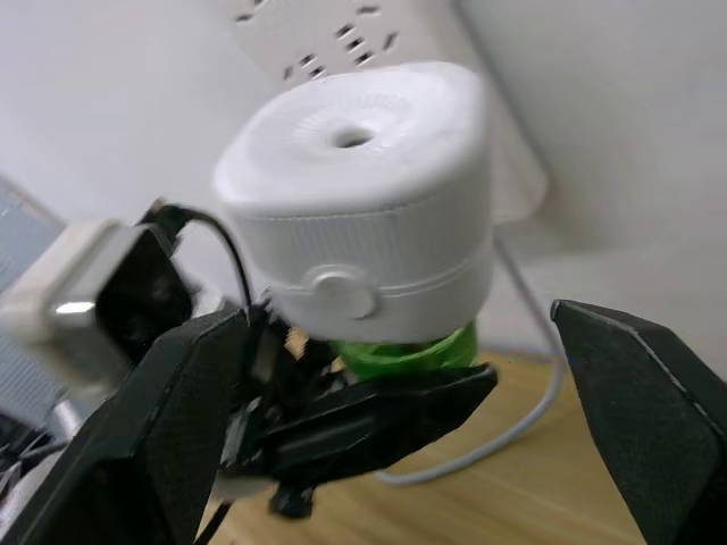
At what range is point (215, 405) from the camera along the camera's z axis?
0.081 meters

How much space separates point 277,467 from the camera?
13.3 centimetres

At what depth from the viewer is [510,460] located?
1.037ft

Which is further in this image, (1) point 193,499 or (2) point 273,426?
(2) point 273,426

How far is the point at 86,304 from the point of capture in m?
0.120

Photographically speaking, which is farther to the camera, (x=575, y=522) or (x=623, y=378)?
(x=575, y=522)

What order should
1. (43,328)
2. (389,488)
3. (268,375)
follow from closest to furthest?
(43,328) → (268,375) → (389,488)

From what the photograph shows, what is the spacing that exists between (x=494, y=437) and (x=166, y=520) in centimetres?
31.3

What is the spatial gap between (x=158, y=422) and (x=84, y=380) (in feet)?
0.294

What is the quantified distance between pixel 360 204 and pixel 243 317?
0.035m

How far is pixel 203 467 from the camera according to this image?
0.075 m

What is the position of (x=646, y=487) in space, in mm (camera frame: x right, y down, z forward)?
(45, 35, 71)

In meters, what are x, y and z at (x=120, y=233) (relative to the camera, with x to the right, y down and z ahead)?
(-0.082, -0.013, 0.145)

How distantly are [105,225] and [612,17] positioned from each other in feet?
0.646

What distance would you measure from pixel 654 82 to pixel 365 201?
0.512 ft

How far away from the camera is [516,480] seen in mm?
305

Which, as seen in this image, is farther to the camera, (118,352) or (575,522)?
(575,522)

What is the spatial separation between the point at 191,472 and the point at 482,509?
29.2 centimetres

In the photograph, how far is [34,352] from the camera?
0.401ft

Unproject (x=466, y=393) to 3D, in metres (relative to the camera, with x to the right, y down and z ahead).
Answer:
(0.028, 0.035, 0.127)

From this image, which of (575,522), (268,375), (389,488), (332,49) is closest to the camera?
(268,375)

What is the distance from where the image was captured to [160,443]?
0.063m

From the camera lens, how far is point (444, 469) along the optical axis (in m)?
0.341
